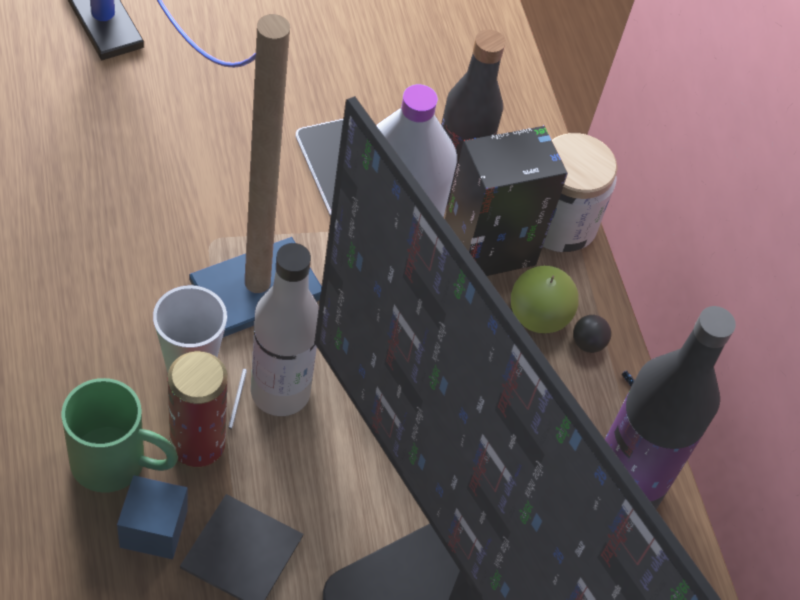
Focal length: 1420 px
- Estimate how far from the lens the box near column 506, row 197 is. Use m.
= 1.41
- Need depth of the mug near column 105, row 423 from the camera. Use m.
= 1.37
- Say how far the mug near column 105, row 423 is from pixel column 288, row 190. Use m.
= 0.35
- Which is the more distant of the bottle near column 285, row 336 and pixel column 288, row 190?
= pixel column 288, row 190
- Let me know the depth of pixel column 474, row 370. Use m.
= 1.00
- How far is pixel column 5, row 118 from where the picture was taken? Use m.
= 1.57
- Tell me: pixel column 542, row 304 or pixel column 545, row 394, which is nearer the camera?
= pixel column 545, row 394
